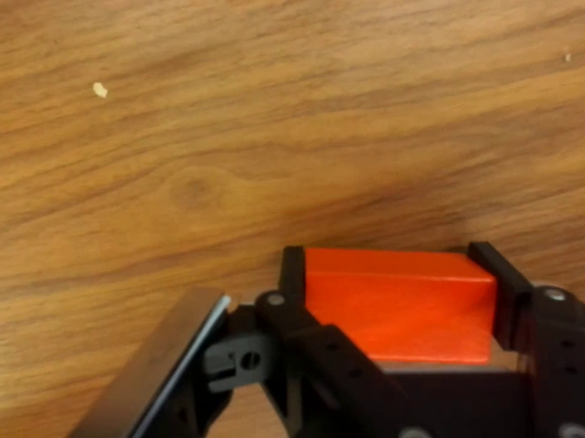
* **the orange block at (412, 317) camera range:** 141 mm
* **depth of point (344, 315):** 142 mm
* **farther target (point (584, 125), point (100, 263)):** Point (100, 263)
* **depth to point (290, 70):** 162 mm
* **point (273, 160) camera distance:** 170 mm
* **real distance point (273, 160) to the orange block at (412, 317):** 76 mm
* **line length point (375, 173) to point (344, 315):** 57 mm
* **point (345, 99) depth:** 163 mm
